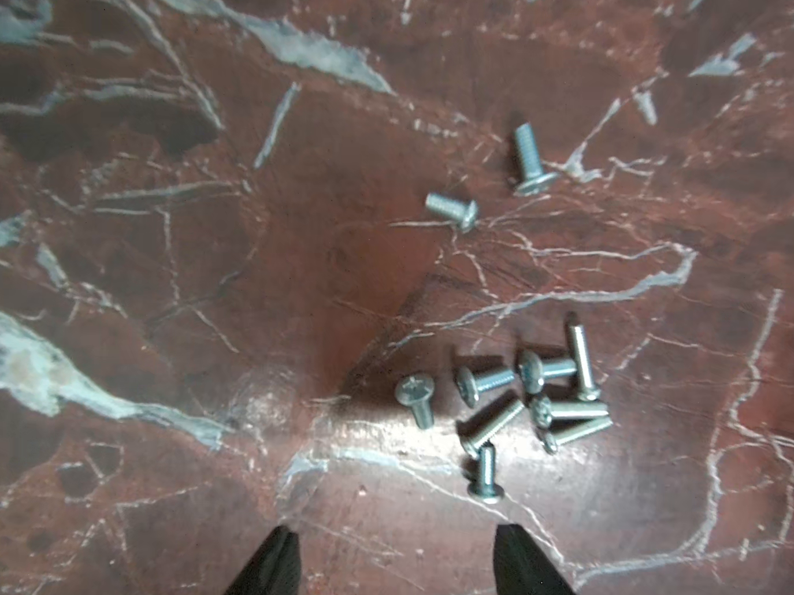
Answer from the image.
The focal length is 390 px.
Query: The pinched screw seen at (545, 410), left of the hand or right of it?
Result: right
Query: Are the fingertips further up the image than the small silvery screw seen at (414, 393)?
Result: no
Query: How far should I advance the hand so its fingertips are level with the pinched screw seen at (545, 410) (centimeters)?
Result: 3.1 centimeters
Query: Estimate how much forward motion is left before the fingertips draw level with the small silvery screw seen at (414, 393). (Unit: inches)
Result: 1.3 inches
